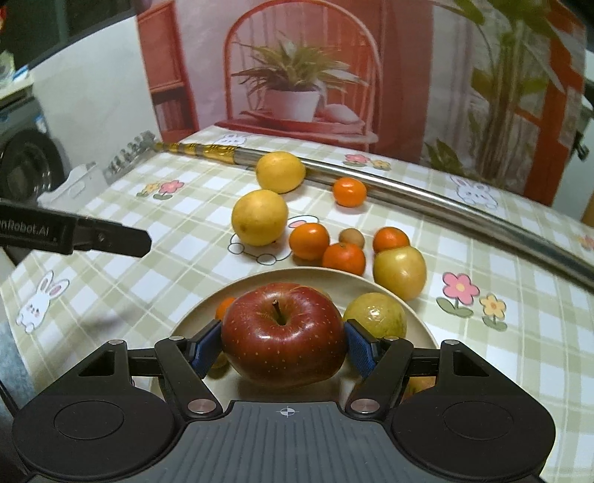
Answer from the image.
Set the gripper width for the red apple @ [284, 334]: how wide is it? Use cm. about 5.6 cm
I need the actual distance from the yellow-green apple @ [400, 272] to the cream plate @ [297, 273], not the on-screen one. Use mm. about 83 mm
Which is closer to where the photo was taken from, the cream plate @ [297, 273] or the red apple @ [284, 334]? the red apple
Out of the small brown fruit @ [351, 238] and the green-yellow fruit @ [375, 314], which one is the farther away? the small brown fruit
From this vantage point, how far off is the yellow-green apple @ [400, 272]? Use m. about 0.205 m
